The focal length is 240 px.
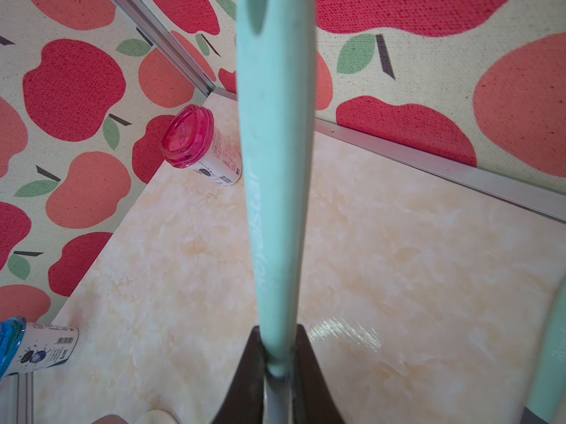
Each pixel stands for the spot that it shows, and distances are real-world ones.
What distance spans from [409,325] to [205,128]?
321mm

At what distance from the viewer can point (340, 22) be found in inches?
8.64

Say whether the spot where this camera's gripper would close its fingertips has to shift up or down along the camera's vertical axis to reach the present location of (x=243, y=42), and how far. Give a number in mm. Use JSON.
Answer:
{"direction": "up", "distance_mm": 78}

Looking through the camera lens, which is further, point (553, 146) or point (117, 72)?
point (117, 72)

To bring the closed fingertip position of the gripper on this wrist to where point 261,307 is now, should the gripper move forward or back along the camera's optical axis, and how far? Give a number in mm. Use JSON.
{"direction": "back", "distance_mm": 26}

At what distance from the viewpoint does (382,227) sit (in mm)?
268

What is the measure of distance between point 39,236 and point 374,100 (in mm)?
709

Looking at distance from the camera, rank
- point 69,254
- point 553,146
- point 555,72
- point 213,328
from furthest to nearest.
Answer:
point 69,254 → point 213,328 → point 553,146 → point 555,72

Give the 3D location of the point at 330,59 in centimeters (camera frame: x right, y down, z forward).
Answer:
(5.3, -16.2, 26.7)

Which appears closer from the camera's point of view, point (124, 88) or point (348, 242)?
point (348, 242)

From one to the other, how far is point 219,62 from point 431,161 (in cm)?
41.5

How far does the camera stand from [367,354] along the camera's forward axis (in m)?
0.236

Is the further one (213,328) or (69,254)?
(69,254)

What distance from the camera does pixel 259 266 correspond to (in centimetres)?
6.5

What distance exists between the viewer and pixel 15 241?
485 mm

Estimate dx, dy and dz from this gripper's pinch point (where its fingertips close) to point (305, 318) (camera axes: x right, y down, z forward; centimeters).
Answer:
(2.8, 6.5, 17.8)

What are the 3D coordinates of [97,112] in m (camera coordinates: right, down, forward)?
(-0.397, -0.198, 0.487)

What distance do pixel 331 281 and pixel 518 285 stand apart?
0.155m

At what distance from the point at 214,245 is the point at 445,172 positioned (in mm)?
324

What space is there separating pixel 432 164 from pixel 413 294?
138 mm

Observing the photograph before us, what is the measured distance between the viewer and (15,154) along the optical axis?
429mm

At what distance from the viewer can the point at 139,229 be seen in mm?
505

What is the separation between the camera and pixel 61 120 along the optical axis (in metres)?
0.453

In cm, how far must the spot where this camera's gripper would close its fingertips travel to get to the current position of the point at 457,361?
19.5

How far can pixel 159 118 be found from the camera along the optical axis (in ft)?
1.889

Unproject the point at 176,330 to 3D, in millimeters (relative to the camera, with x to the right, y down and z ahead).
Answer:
(-162, 166, 359)

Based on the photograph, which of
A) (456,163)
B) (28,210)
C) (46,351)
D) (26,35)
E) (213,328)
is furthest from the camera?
(28,210)
